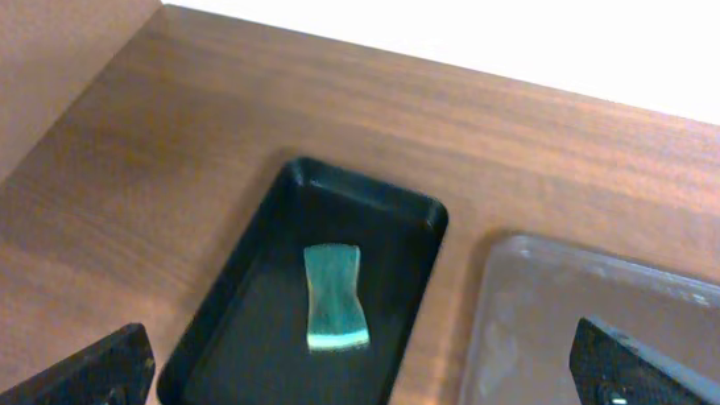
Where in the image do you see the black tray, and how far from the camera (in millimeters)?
(364, 350), 407 millimeters

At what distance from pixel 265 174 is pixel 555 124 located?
0.374 meters

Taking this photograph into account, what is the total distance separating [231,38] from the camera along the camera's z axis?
640 mm

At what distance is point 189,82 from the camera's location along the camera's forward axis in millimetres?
596

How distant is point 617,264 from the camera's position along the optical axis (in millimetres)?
437

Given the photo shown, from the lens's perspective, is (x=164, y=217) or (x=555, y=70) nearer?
(x=164, y=217)

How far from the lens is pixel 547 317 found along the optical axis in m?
0.419

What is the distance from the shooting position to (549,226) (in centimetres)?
47.2

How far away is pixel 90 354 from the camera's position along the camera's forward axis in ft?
0.255

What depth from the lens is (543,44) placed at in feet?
1.740

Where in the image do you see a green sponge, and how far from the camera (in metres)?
(335, 300), 0.403 metres

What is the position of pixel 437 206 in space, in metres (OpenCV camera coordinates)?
(0.081, 0.004, 0.449)

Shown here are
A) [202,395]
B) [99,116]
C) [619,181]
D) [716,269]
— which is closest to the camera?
[202,395]

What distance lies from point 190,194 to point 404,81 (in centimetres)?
31.7

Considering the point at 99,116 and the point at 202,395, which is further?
the point at 99,116

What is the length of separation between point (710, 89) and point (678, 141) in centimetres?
6.9

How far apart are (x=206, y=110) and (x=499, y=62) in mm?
401

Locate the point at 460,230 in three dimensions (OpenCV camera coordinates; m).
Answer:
(0.111, 0.030, 0.471)

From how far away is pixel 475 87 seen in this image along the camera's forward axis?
582 millimetres
